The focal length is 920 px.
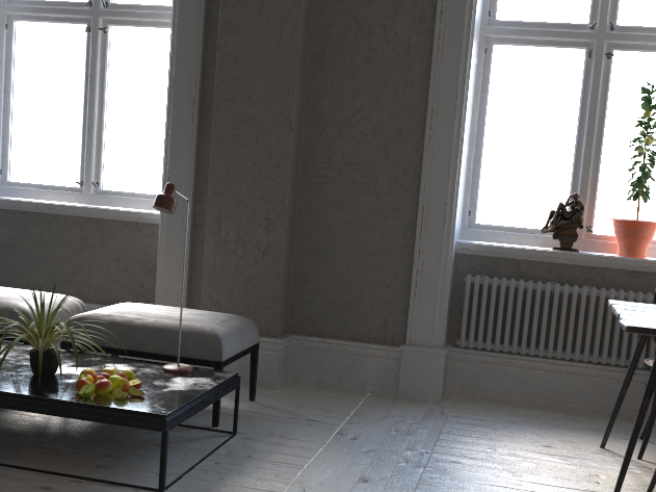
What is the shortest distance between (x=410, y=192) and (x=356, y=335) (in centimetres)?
87

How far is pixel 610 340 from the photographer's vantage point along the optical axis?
5137 mm

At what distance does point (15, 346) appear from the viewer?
4351 millimetres

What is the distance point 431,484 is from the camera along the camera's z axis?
373 cm

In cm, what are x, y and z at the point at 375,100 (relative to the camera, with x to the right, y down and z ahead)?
(27, -81, 515)

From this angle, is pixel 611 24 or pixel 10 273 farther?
pixel 10 273

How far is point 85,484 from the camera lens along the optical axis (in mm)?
3417

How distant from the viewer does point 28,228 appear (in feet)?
19.4

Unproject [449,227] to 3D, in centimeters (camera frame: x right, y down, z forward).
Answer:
(67, -10, 507)

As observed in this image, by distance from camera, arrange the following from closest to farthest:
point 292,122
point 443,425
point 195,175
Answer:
1. point 443,425
2. point 292,122
3. point 195,175

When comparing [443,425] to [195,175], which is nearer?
[443,425]

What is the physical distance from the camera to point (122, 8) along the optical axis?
231 inches

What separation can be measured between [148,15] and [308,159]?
1491mm

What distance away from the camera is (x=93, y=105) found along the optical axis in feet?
19.5

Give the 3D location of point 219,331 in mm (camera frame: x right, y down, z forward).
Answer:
(-512, 404, 4349)

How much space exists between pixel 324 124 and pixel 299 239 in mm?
668

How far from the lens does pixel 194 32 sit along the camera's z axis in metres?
5.33

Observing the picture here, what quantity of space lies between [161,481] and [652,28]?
12.0ft

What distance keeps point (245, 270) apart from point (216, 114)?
0.88 metres

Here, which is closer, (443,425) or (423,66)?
(443,425)

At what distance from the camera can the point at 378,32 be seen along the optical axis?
512cm

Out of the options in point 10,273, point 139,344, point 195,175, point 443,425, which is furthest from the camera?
point 10,273

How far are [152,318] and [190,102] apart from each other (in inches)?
59.2
